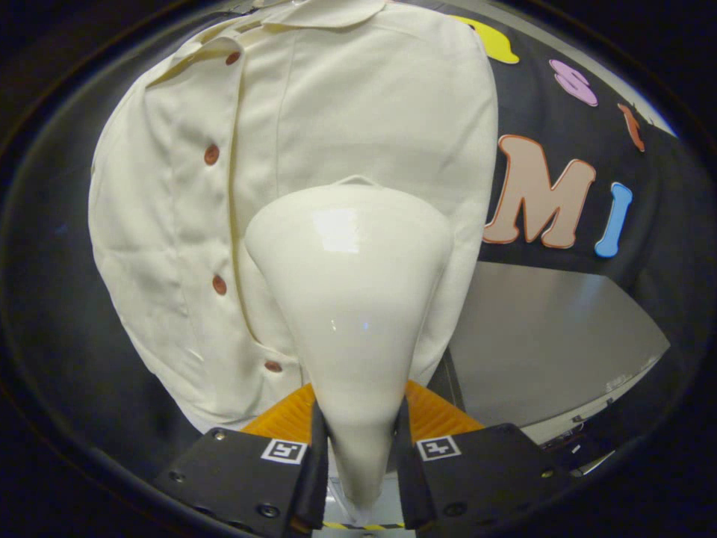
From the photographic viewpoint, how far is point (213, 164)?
0.116 meters

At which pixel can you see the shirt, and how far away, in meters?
(196, 225), 0.134 meters

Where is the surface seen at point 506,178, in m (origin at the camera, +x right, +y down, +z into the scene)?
(0.326, -0.234, 0.426)

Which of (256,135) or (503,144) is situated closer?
(256,135)

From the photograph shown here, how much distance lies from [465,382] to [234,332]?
0.212 meters

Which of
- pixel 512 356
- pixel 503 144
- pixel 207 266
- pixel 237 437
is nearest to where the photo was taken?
pixel 237 437

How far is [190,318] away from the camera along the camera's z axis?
16.8 centimetres

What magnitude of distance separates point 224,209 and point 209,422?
312 mm

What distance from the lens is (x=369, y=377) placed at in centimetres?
9.5

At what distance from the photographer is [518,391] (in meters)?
0.169

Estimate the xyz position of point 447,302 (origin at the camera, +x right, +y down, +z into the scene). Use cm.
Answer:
(6.2, 2.7, 15.9)

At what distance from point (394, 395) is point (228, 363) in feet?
0.527

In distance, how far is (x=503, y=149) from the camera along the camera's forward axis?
0.391 meters

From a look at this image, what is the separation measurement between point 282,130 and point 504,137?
1.674 feet

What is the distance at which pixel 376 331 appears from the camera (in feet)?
0.327

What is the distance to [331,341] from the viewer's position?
0.327ft

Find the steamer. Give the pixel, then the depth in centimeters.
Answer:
(352, 299), 10.0 centimeters

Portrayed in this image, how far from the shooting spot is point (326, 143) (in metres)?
0.116

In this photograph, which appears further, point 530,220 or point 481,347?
point 530,220
